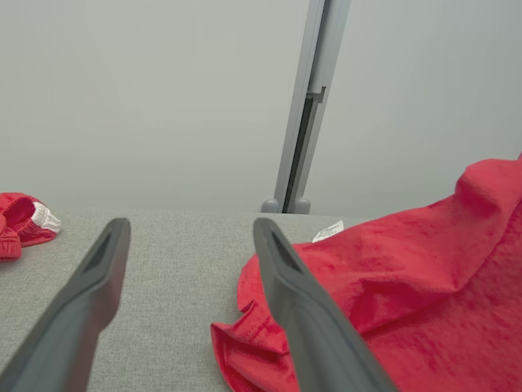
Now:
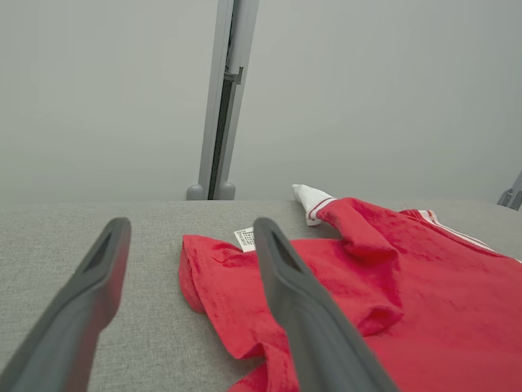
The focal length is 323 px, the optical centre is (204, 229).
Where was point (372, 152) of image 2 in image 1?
[457, 171]
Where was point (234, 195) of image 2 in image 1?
[308, 210]
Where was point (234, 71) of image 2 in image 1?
[316, 90]
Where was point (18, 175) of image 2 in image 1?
[114, 183]
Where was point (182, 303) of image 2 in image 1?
hidden
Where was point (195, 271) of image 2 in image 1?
hidden
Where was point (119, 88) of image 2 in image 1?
[208, 107]
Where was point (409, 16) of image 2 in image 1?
[503, 33]
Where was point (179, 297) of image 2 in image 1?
hidden
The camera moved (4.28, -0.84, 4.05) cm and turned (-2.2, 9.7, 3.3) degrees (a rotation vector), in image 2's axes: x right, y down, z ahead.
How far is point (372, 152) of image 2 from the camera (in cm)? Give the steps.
In image 1: (457, 171)
Lens distortion: too large to triangulate
Estimated depth ≈ 82.8 cm
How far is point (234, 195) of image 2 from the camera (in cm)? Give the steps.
In image 1: (308, 210)
Lens distortion: small
With the camera's turn undone = (308, 210) rotated by (2.2, -9.7, -3.3) degrees = (249, 194)
Parallax in x = 249 - 234 = 15 px
Pixels from centre = 249 - 204 = 45 px
Depth = (focal length · move right - pixels from centre · move ahead) / parallax = (323 · 4.28 - 45 · 4.05) / 15 = (1382.44 - 182.25) / 15 = 1200.19 / 15 = 80.0 cm
